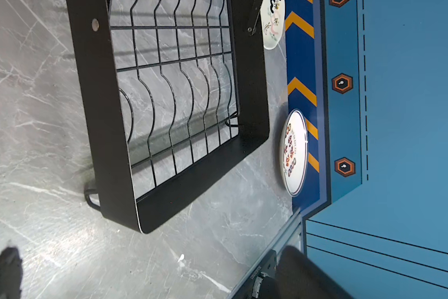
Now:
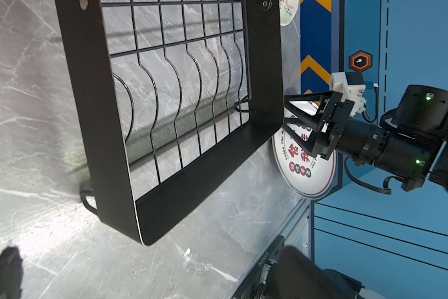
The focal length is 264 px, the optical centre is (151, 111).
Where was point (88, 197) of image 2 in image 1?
[92, 196]
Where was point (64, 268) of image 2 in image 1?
[68, 261]
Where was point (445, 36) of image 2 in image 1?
[416, 61]
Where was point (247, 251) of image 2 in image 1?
[240, 263]
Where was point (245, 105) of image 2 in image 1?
[234, 121]
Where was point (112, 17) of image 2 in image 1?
[115, 38]
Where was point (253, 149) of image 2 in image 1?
[241, 158]
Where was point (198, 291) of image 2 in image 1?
[191, 298]
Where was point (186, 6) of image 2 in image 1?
[180, 31]
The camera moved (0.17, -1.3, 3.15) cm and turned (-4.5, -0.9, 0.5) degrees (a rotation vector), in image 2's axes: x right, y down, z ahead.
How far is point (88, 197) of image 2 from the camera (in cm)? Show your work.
Match in image 1: (92, 196)
Lens distortion: small, but non-square pixels can throw off triangulation
Depth ~ 23.2 cm
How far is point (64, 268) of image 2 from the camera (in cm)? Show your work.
Match in image 1: (68, 261)
Lens distortion: small, but non-square pixels can throw off triangulation
Depth ~ 21.9 cm
